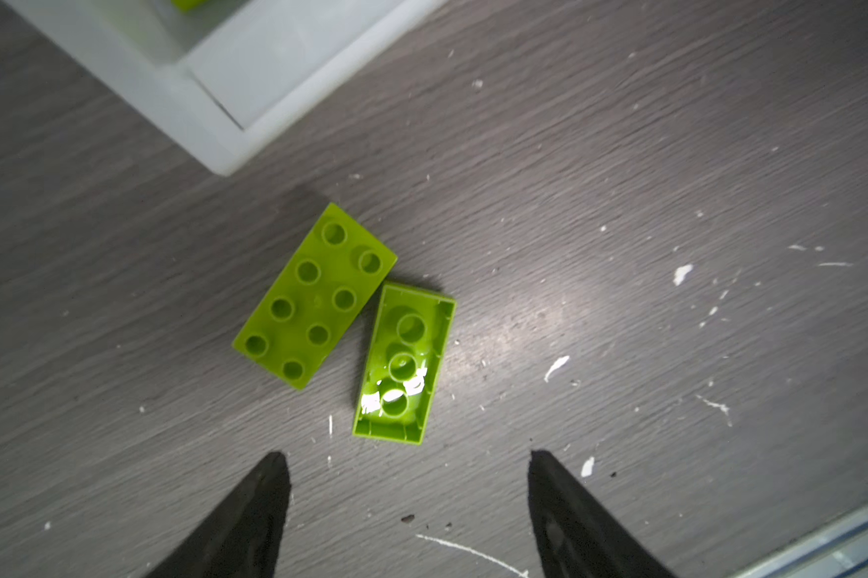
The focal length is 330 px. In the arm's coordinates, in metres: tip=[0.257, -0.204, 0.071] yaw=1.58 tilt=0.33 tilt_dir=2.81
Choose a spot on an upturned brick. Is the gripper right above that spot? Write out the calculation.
Upturned brick: at (403, 362)
Going straight down, the gripper lands at: (388, 390)
Gap right in the image ≈ 0.008 m
Gap up in the image ≈ 0.011 m
Image right, in the arm's axes = (cos(yaw), sin(yaw)) = (cos(1.58), sin(1.58)) = (-0.009, 1.000)
Image up, in the arm's axes = (-sin(yaw), cos(yaw)) = (-1.000, -0.009)
Move = gap right × image right + gap up × image up = 0.008 × (-0.009, 1.000) + 0.011 × (-1.000, -0.009) = (-0.011, 0.008) m
Goal = tip + move = (0.257, -0.204) + (-0.011, 0.008) = (0.246, -0.196) m
Distance to move = √((-0.011)² + 0.008²) = 0.014 m
Lined up (within 0.02 m)? 0.014 < 0.02, so yes
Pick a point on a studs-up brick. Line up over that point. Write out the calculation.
Studs-up brick: at (314, 296)
Going straight down, the gripper lands at: (388, 390)
Gap right in the image ≈ -0.028 m
Gap up in the image ≈ 0.041 m
Image right, in the arm's axes = (cos(yaw), sin(yaw)) = (cos(1.58), sin(1.58)) = (-0.009, 1.000)
Image up, in the arm's axes = (-sin(yaw), cos(yaw)) = (-1.000, -0.009)
Move = gap right × image right + gap up × image up = -0.028 × (-0.009, 1.000) + 0.041 × (-1.000, -0.009) = (-0.041, -0.028) m
Goal = tip + move = (0.257, -0.204) + (-0.041, -0.028) = (0.216, -0.232) m
Distance to move = √((-0.041)² + (-0.028)²) = 0.050 m
Lined up before moving (within 0.02 m)? 0.050 ≥ 0.02, so no
